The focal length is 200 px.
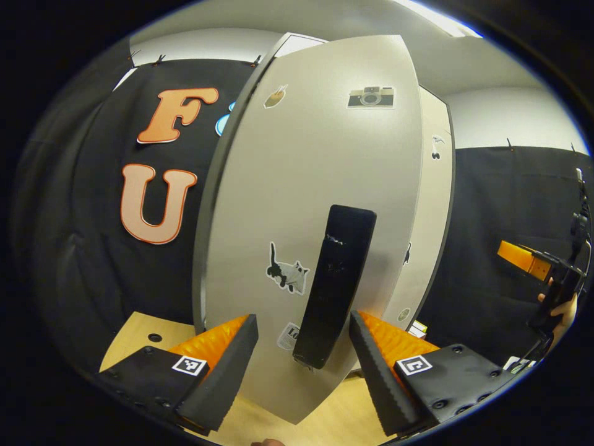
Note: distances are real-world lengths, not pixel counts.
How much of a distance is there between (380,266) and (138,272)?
826 millimetres

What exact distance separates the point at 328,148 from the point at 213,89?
31.16 inches

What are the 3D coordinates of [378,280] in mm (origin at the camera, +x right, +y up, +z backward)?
(60, -48, -132)

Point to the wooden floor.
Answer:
(142, 334)

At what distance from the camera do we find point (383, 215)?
0.135 m

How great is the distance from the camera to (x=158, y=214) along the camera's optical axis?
1.909ft

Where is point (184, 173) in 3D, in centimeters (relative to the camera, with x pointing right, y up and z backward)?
(-39.7, 19.8, -59.3)

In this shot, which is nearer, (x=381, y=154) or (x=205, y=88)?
(x=381, y=154)

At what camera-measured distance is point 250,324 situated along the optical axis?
0.415 ft

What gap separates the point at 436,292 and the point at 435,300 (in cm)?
5.6

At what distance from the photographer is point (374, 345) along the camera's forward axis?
88 millimetres

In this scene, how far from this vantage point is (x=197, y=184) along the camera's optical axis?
619 mm

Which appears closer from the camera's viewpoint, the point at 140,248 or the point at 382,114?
the point at 382,114

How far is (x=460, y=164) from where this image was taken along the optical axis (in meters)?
0.990

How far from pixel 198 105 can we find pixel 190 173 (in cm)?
32.8

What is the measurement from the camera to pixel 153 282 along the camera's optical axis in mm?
590

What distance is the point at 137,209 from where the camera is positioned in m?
0.547

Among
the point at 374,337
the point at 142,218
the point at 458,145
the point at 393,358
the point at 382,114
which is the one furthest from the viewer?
the point at 458,145
